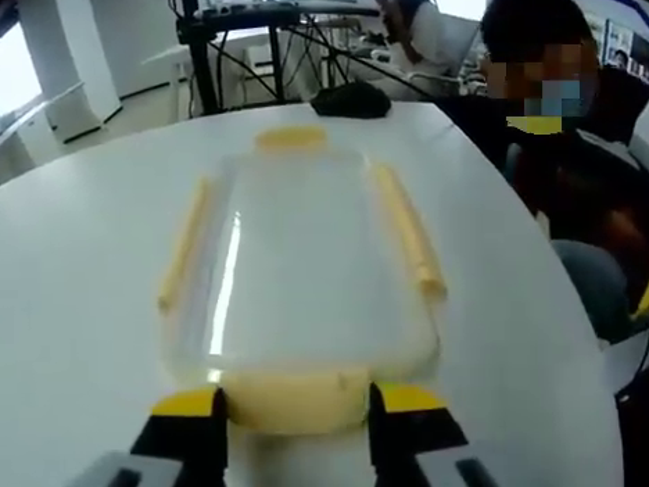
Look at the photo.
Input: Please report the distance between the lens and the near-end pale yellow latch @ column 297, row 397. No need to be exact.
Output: 10 centimetres
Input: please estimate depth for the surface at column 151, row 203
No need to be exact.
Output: 22 centimetres
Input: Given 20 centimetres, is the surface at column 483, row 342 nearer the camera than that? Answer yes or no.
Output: Yes
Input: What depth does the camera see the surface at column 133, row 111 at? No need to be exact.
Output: 272 centimetres
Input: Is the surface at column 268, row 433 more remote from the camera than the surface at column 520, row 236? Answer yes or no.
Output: No
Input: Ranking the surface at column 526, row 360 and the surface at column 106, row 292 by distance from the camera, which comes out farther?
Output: The surface at column 106, row 292
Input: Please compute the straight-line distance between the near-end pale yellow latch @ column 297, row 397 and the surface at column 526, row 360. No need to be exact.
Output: 12 centimetres
